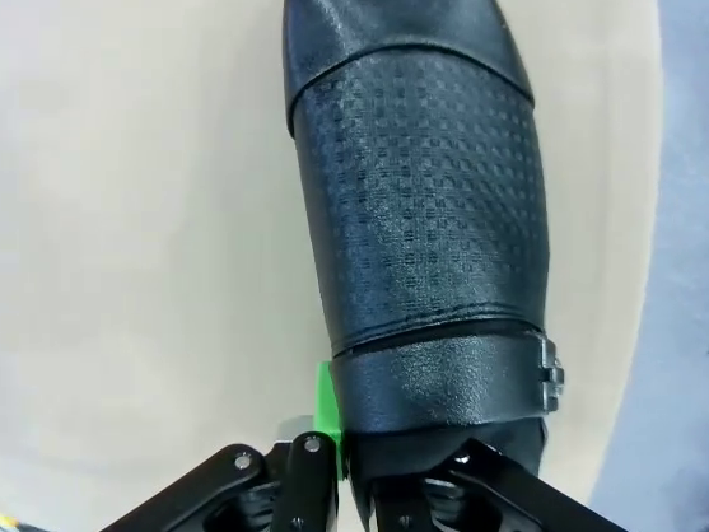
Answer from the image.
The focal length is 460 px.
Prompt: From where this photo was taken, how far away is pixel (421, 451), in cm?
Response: 9.7 cm.

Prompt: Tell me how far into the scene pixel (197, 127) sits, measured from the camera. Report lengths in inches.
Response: 7.5 in.

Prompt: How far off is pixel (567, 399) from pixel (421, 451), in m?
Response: 0.183 m.

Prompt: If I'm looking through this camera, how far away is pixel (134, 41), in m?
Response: 0.175 m.

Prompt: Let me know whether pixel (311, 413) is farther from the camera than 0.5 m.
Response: No.

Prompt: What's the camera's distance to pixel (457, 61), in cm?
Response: 10.6 cm.

